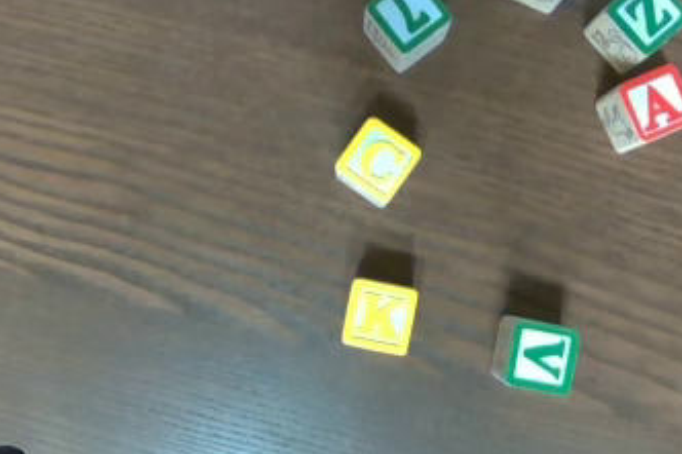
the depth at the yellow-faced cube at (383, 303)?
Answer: From the viewpoint of this photo, the yellow-faced cube at (383, 303) is 30.2 cm away.
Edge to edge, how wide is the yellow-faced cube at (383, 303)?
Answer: The width of the yellow-faced cube at (383, 303) is 2.9 cm.
